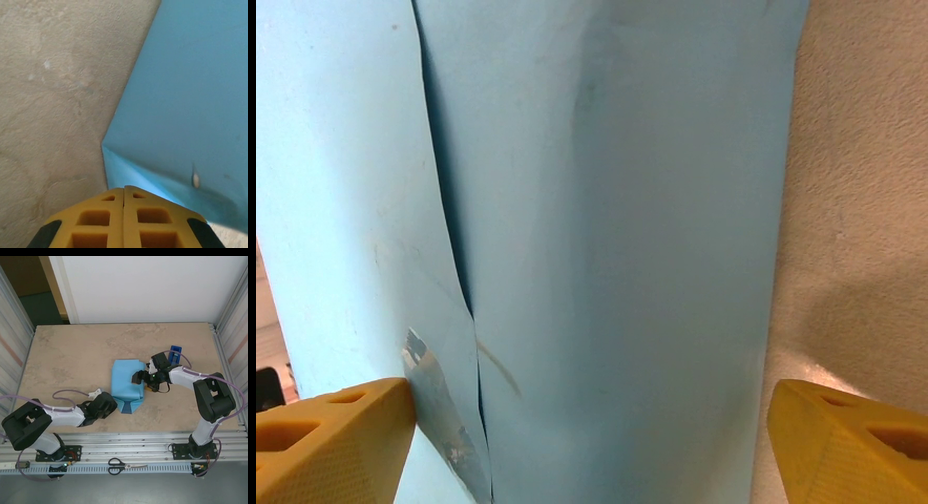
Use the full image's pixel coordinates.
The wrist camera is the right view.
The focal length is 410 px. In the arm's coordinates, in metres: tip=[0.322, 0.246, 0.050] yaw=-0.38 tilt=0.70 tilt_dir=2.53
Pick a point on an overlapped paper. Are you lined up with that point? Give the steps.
Overlapped paper: at (613, 232)
Going straight down, the gripper lands at: (592, 398)
Offset right in the image ≈ 0.014 m
Offset up in the image ≈ 0.044 m
Image right, in the arm's axes = (cos(yaw), sin(yaw)) = (cos(-0.38), sin(-0.38)) = (0.929, -0.371)
Image up, in the arm's axes = (-sin(yaw), cos(yaw)) = (0.371, 0.929)
Move = offset right × image right + offset up × image up = 0.014 × (0.929, -0.371) + 0.044 × (0.371, 0.929) = (0.029, 0.036) m
New position = tip + move = (0.322, 0.246) + (0.029, 0.036) = (0.351, 0.282) m
Length of the move = √(0.029² + 0.036²) = 0.046 m
Lined up (within 0.02 m)? 0.046 ≥ 0.02, so no
